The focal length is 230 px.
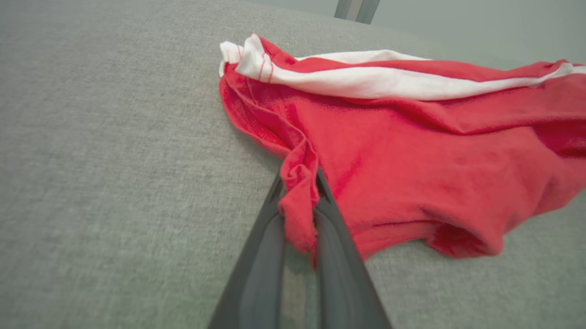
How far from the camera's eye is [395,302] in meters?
0.087

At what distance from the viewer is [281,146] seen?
11.3 cm

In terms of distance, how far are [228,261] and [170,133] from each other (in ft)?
0.231

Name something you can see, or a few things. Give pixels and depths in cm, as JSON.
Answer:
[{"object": "garment", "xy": [412, 151], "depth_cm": 12.4}]

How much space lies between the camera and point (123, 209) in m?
0.090

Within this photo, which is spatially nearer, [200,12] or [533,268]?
[533,268]

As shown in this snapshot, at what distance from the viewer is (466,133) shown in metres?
0.133

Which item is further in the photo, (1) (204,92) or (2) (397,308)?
(1) (204,92)

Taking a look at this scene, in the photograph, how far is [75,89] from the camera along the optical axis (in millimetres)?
121

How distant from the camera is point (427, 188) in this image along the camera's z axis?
108mm

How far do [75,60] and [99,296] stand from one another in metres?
0.148

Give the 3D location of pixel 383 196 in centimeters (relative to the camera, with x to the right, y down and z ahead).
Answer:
(4.2, 1.8, 10.4)

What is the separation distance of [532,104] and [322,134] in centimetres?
14.9

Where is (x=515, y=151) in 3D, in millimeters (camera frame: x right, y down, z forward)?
(121, -4, 116)

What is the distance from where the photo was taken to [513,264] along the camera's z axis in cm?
10.3

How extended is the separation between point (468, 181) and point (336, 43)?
0.158 m

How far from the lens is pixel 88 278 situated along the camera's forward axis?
75mm

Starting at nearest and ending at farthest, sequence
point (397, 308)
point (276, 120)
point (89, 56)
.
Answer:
point (397, 308)
point (276, 120)
point (89, 56)
